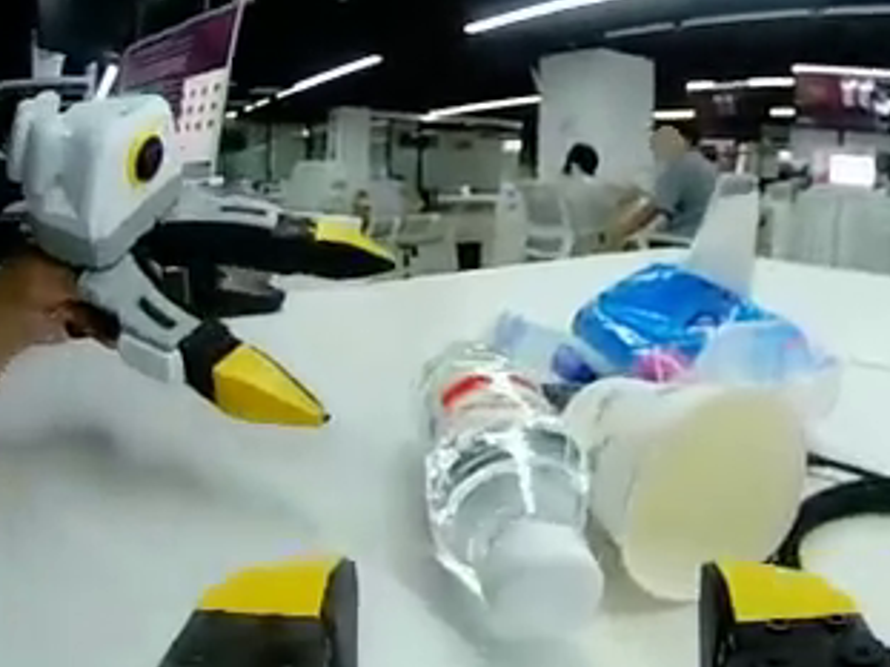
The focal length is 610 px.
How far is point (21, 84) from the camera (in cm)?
321.4
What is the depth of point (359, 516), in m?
0.238
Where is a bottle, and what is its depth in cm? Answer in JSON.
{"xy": [502, 470], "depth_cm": 18.7}
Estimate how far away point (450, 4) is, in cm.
472.3
